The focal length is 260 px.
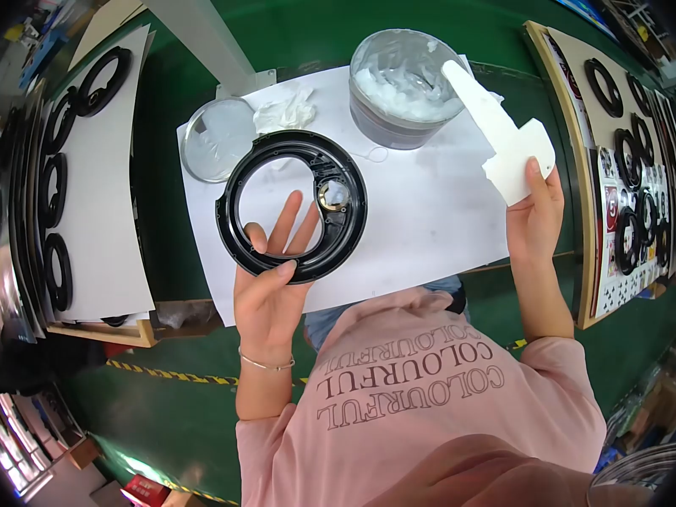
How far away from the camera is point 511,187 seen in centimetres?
21.3

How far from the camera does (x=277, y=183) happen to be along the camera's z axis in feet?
1.085

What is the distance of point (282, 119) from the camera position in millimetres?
291

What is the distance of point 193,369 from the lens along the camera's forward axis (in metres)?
1.164

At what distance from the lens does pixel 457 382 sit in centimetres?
20.1

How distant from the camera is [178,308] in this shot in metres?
0.821

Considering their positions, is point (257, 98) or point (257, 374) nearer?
point (257, 374)

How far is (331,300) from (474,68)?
1.400ft

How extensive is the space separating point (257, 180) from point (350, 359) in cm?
25.0

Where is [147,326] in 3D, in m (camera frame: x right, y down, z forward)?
(-0.311, 0.119, 0.329)

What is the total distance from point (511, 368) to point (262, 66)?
970mm

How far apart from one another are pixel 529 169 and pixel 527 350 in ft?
0.767

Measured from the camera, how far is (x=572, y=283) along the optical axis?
32.9cm

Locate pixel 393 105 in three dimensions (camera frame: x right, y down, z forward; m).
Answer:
(0.054, -0.144, 0.219)

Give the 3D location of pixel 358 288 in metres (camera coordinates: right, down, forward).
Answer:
(0.027, 0.047, 0.345)

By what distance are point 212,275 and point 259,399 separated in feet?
0.617

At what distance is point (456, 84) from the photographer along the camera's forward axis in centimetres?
16.9

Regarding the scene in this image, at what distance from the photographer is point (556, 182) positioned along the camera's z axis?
194 millimetres

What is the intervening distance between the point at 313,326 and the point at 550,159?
1.614 feet
